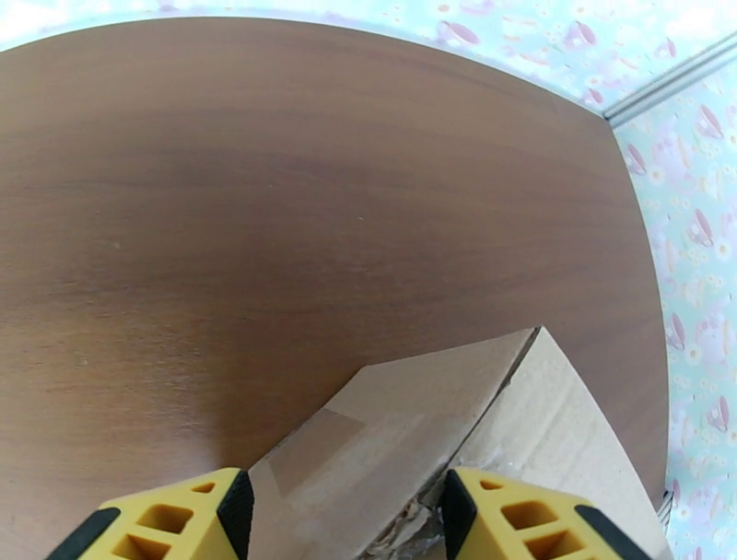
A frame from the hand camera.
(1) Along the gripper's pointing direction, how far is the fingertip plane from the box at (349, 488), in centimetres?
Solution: Approx. 1.1 cm.
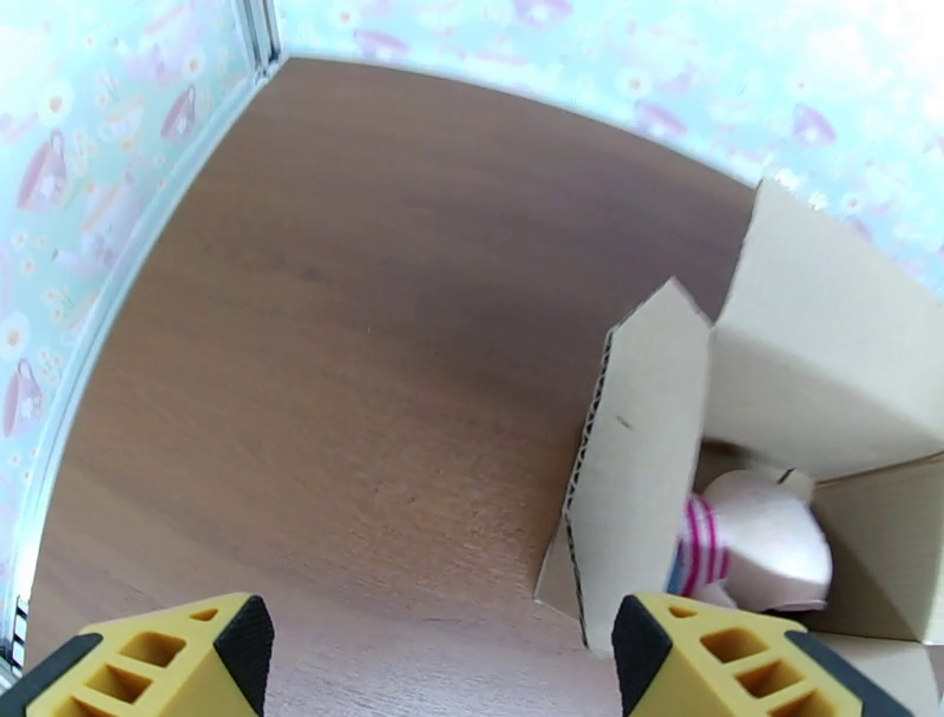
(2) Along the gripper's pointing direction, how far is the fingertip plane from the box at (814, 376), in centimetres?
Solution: Approx. 10.2 cm.
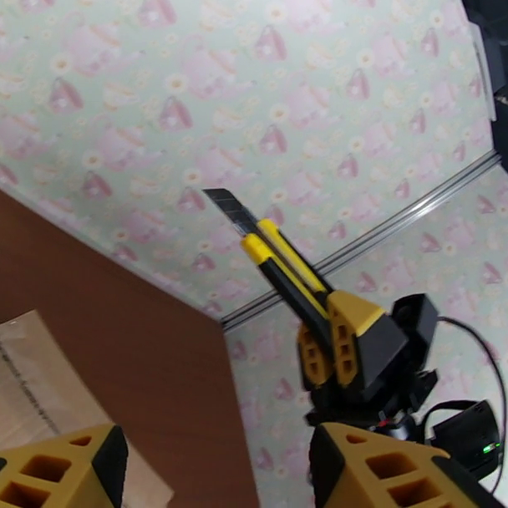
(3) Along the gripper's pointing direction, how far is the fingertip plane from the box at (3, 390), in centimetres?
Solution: Approx. 9.6 cm.
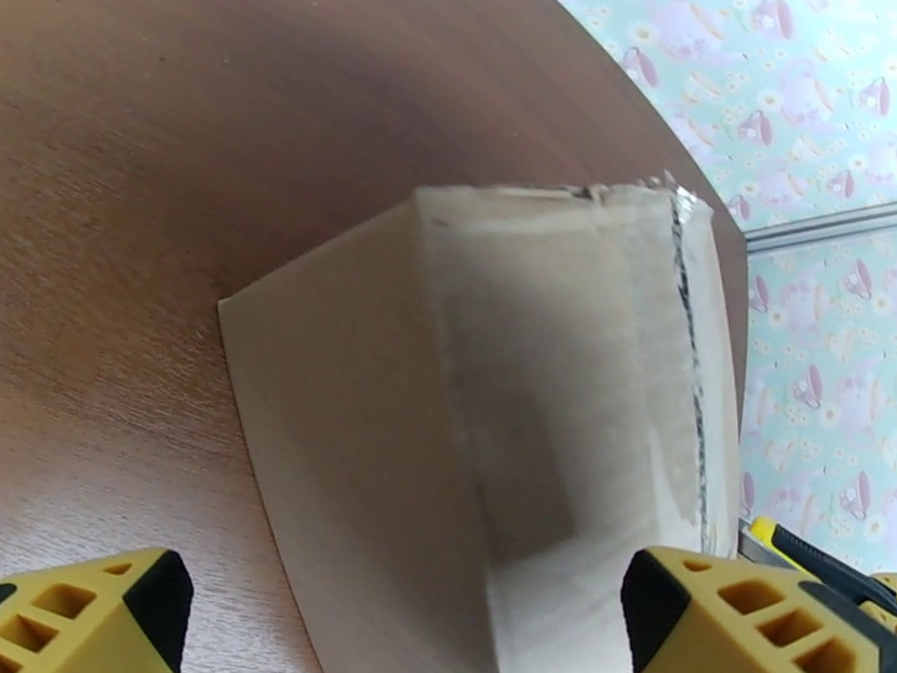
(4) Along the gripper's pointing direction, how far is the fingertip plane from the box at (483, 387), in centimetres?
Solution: Approx. 2.5 cm.
